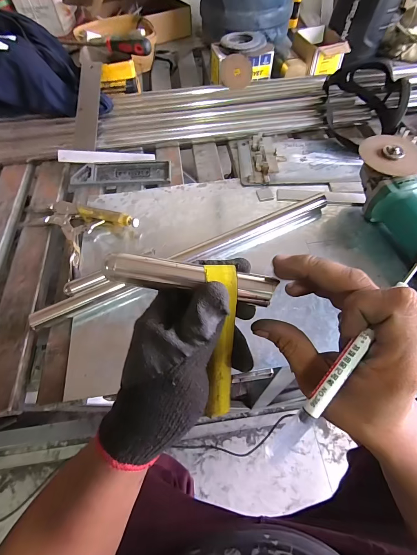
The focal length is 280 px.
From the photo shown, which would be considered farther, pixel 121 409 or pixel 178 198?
pixel 178 198

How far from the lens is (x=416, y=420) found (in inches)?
8.67

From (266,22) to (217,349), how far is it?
91.0cm

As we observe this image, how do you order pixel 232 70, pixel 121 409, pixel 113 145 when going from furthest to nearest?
pixel 232 70
pixel 113 145
pixel 121 409

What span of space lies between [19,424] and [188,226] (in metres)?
1.100

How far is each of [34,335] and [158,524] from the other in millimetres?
375

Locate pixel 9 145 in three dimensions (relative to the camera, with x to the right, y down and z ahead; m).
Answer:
(-0.410, -0.272, 0.579)

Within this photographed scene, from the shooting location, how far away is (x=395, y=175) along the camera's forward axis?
0.403 meters

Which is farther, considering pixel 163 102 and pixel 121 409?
pixel 163 102

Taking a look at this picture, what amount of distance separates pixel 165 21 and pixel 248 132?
1.617 feet

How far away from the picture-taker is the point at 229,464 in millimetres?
1000

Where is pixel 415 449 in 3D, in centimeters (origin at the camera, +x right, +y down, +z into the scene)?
(15.9, 13.2, 21.5)

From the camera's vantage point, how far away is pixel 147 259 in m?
0.211

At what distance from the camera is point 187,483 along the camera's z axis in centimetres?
85.5

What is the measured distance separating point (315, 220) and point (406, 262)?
143 mm

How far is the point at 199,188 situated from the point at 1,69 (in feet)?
1.447

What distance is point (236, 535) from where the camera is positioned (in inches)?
15.64

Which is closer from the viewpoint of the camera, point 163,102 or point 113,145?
point 113,145

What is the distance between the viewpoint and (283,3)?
738mm

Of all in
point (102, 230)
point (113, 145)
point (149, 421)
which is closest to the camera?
point (149, 421)

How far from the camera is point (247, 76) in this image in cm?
63.8

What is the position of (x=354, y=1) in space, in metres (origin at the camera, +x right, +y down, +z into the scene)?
(0.324, -0.615, 0.626)

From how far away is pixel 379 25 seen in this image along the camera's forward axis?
653 mm
